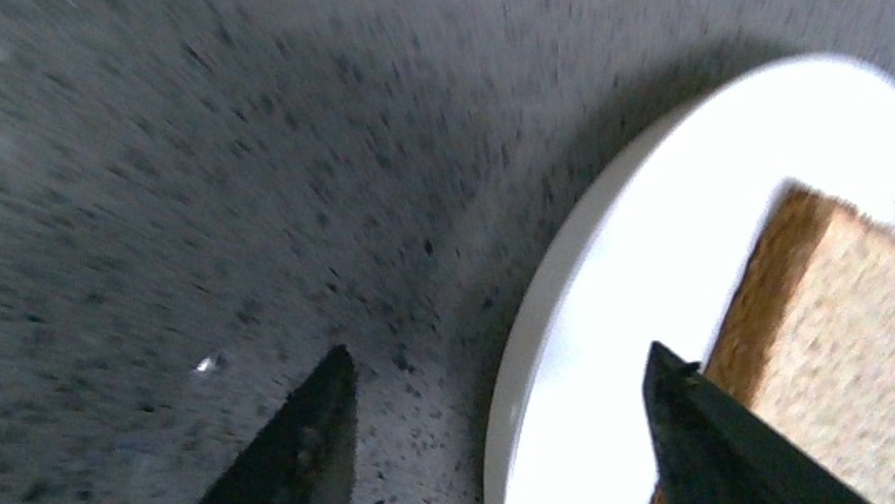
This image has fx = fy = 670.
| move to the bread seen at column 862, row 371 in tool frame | Right 0.105 m, down 0.049 m, forward 0.056 m |
